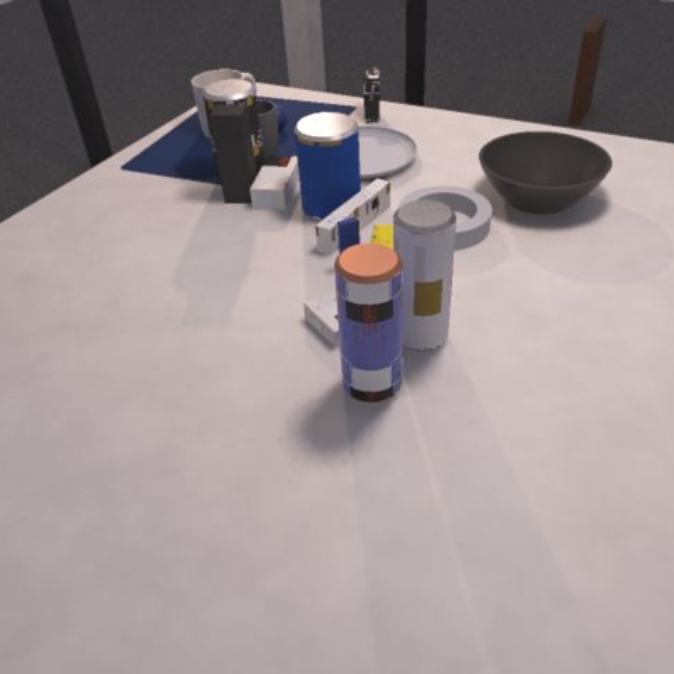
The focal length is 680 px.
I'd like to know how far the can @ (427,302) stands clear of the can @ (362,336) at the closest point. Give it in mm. 29 millimetres
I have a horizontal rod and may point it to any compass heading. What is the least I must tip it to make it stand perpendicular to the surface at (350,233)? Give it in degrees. 0°
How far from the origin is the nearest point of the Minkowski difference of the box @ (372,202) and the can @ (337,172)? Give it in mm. 5 millimetres
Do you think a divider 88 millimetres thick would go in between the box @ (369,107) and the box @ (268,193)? Yep
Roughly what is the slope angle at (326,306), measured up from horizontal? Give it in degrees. 0°
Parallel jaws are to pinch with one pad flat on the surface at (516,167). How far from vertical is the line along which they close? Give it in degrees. 51°
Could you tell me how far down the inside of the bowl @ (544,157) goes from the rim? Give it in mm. 51 millimetres
